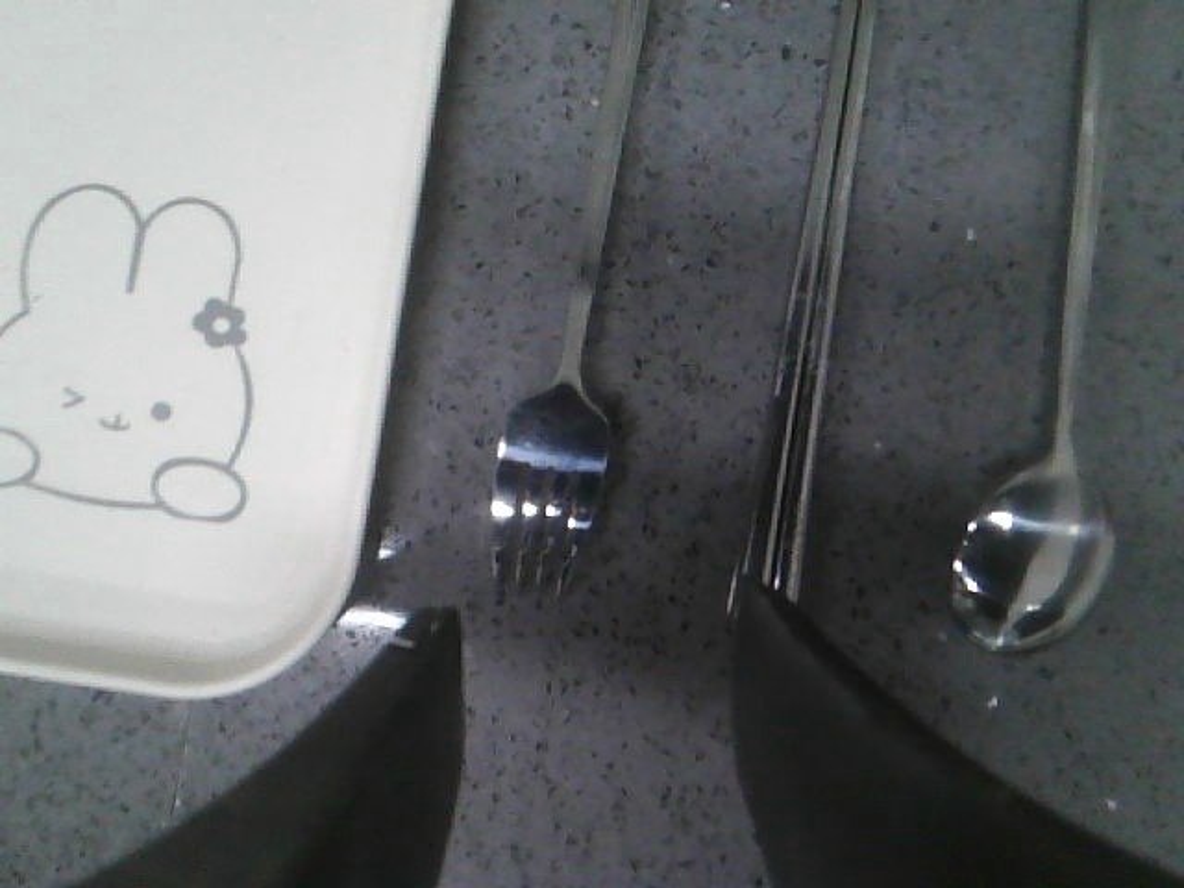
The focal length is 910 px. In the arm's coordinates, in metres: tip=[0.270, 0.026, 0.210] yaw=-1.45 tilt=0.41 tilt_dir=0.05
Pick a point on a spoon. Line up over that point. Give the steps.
Spoon: pixel (1033, 559)
Spot straight below the gripper: (593, 579)
Error right in the picture ~ 0.105 m
Error up in the picture ~ 0.001 m
Picture right, in the arm's axes = (cos(yaw), sin(yaw)) = (cos(-1.45), sin(-1.45)) = (0.121, -0.993)
Picture up, in the arm's axes = (-sin(yaw), cos(yaw)) = (0.993, 0.121)
Move = error right * picture right + error up * picture up = 0.105 * (0.121, -0.993) + 0.001 * (0.993, 0.121) = (0.014, -0.104) m
Target = tip + move = (0.270, 0.026) + (0.014, -0.104) = (0.284, -0.078) m
Length of the move = sqrt(0.014**2 + (-0.104)**2) = 0.105 m
Lined up before the move (within 0.02 m)? 0.105 >= 0.02, so no
